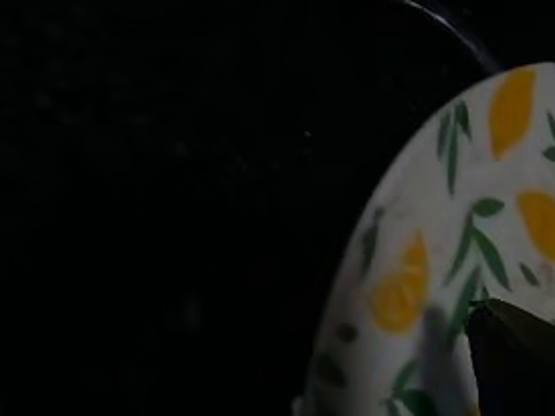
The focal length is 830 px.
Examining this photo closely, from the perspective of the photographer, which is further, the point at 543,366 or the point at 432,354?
the point at 432,354

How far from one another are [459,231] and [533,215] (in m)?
0.039

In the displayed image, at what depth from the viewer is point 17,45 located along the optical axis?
0.130m

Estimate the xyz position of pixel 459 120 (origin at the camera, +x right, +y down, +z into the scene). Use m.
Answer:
(0.031, -0.015, 0.142)

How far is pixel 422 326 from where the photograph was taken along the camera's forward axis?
0.122 meters

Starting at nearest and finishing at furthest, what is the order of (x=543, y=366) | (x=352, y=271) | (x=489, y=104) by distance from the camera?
1. (x=543, y=366)
2. (x=352, y=271)
3. (x=489, y=104)

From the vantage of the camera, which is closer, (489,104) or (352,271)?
(352,271)

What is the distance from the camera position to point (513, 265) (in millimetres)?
155

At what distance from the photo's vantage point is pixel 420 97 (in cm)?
18.0

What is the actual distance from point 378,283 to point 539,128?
0.073m

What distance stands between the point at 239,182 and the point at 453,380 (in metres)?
0.051

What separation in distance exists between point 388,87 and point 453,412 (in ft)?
0.258

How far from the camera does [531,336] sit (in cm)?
10.0

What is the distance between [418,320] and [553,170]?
0.068 m

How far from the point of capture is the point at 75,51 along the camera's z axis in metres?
0.136

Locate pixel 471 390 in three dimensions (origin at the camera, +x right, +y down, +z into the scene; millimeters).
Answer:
(29, 28, 125)

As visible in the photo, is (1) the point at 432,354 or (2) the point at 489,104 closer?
(1) the point at 432,354

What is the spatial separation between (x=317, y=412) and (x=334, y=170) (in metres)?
0.062

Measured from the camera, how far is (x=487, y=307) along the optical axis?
0.372ft

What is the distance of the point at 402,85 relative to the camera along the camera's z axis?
7.03 inches

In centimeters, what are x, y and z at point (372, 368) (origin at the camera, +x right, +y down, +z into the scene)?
(1.3, 2.2, 11.3)

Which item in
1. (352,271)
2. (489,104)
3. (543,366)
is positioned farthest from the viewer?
(489,104)

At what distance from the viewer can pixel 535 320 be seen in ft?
0.358
